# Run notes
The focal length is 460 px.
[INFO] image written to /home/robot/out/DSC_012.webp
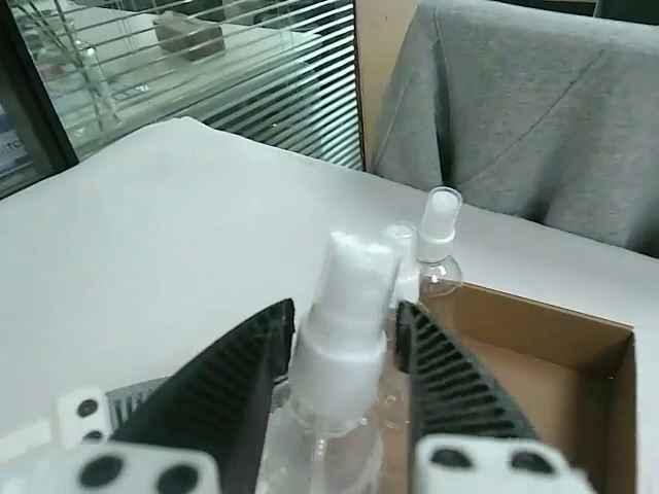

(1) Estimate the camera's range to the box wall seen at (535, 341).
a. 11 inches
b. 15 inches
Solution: b
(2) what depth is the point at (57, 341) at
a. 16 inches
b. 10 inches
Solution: a
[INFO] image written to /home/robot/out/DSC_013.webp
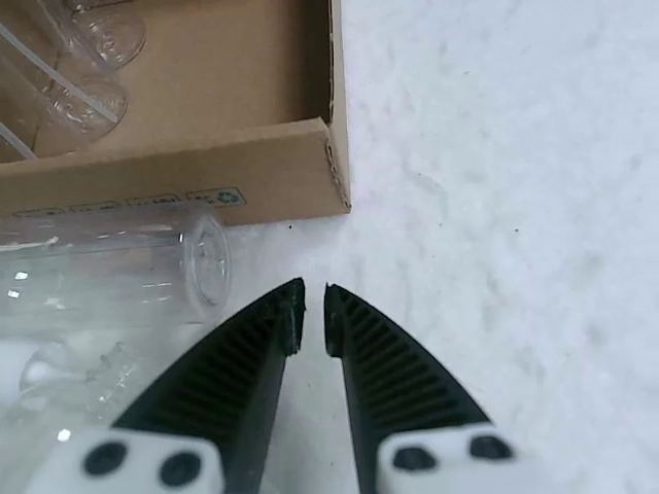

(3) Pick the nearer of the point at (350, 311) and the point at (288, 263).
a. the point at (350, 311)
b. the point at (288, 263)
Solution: a
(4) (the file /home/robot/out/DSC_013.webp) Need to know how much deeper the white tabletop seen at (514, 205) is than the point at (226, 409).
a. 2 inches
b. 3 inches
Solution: b
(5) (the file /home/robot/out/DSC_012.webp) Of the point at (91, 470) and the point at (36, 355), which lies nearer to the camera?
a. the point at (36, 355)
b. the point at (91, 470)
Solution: b
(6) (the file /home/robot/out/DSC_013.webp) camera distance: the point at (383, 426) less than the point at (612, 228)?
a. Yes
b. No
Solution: a
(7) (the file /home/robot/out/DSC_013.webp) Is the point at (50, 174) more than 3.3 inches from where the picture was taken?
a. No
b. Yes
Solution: b
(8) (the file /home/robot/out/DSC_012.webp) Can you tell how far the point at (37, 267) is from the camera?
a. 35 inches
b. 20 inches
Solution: b
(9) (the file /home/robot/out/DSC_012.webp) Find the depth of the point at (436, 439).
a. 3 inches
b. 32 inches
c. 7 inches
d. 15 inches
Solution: a
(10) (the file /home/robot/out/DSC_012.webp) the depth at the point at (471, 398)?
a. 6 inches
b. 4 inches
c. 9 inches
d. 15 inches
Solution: b
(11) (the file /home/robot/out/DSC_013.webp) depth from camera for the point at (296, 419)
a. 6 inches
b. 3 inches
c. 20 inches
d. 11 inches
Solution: a
